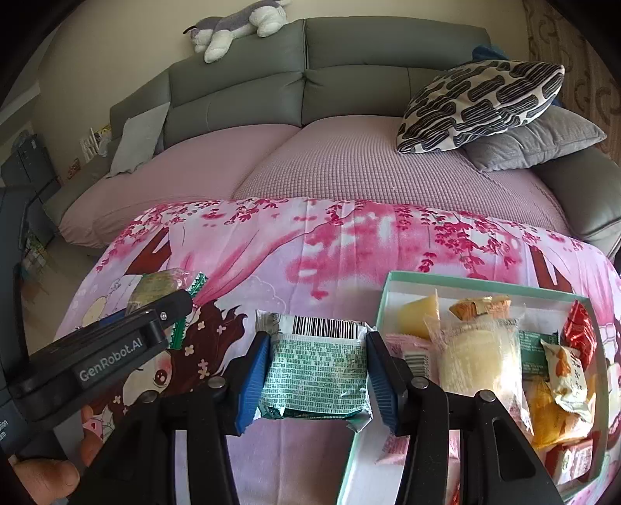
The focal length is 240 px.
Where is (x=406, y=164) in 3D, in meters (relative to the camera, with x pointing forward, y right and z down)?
(0.386, 0.169, -0.203)

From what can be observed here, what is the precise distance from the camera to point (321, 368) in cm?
10.5

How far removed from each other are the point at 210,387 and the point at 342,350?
6.3 cm

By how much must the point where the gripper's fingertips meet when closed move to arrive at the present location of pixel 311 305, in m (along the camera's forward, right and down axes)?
(0.111, -0.004, -0.005)

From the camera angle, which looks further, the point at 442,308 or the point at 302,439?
the point at 442,308

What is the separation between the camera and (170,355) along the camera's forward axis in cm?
21.8

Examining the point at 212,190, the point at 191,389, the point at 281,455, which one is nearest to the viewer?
the point at 281,455

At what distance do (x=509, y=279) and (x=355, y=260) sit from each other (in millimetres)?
196

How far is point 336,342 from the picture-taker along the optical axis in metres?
0.111

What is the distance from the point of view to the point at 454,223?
11.09 inches

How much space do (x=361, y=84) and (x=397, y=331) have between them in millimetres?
846

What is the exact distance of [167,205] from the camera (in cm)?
44.5

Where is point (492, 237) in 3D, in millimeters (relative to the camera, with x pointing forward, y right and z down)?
(257, 242, -50)

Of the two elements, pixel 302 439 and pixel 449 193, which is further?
pixel 449 193

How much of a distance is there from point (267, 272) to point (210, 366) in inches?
4.93

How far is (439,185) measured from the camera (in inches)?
13.67

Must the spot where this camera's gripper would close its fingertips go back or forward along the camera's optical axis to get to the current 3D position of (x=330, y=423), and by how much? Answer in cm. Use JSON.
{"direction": "forward", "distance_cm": 3.6}

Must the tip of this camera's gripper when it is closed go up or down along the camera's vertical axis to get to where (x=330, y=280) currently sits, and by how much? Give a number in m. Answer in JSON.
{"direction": "up", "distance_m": 0.030}

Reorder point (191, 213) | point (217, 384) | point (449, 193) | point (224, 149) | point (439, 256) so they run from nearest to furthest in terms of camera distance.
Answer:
point (217, 384), point (439, 256), point (449, 193), point (191, 213), point (224, 149)

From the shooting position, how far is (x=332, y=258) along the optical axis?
0.904ft

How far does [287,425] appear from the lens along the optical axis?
16.7 centimetres

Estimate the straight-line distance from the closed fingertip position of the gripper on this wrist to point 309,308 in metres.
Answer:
0.109

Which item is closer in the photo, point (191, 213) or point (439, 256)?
point (439, 256)

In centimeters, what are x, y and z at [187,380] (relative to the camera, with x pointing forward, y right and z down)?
(19.9, -12.8, 10.6)

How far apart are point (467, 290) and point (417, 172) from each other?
0.845 feet

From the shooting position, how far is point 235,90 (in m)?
0.756

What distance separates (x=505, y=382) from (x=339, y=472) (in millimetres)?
135
